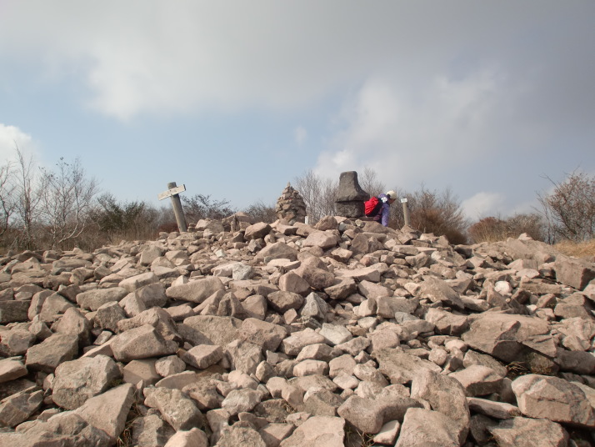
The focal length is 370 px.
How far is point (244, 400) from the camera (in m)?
2.432
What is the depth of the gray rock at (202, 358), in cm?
290.2
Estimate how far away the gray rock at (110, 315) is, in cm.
333.2
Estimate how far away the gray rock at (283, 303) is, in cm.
386.3
